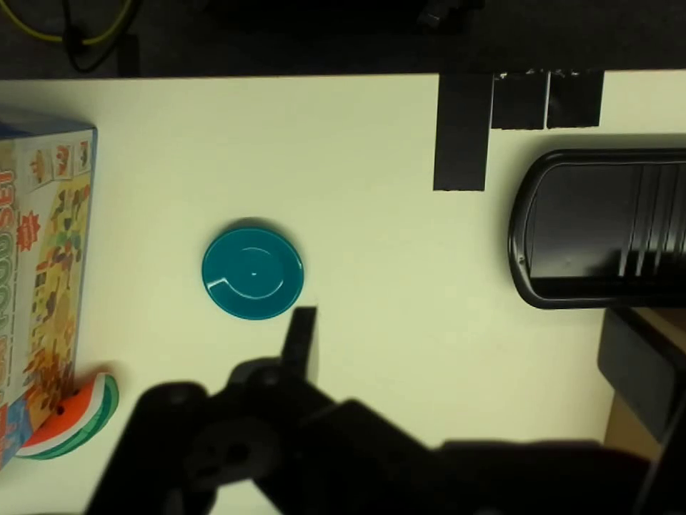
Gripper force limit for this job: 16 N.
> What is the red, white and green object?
A toy watermelon slice.
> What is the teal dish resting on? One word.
Table
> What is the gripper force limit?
16 N
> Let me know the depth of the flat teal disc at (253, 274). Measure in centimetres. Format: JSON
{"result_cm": 52.1}
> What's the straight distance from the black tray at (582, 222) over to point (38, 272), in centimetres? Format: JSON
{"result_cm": 48.8}
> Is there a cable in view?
Yes, a yellow one.
